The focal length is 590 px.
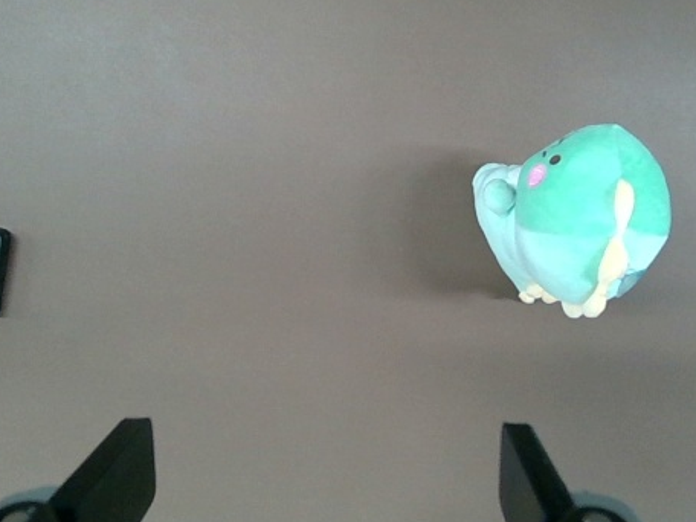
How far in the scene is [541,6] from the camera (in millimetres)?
518

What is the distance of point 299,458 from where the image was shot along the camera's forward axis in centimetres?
60.0

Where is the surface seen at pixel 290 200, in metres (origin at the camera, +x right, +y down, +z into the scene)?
(-0.053, -0.057, 0.555)

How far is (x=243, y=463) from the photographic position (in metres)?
0.602

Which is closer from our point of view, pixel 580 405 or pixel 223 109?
pixel 223 109

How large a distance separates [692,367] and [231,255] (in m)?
0.462

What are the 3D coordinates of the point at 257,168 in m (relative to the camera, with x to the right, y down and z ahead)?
(-0.084, -0.086, 0.551)

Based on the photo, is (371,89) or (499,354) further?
(499,354)

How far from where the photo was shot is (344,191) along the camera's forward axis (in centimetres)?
55.2

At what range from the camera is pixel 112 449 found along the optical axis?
137 millimetres

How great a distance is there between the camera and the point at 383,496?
605mm

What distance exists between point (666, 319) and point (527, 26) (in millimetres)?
311

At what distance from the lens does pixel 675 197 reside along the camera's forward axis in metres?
0.544

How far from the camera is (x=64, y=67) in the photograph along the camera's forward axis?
0.540 m

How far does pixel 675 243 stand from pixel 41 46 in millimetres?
621

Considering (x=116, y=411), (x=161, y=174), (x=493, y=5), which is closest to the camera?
(x=493, y=5)

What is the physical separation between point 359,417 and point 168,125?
1.093 ft

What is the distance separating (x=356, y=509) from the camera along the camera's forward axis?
60.8 centimetres

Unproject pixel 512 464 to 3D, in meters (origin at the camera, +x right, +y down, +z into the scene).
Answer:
(0.038, 0.047, 0.138)

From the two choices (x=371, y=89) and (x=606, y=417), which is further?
(x=606, y=417)

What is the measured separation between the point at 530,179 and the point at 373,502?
374mm

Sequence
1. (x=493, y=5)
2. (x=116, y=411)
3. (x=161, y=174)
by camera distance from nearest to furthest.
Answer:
(x=493, y=5) < (x=161, y=174) < (x=116, y=411)

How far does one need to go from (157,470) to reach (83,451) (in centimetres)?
7.6
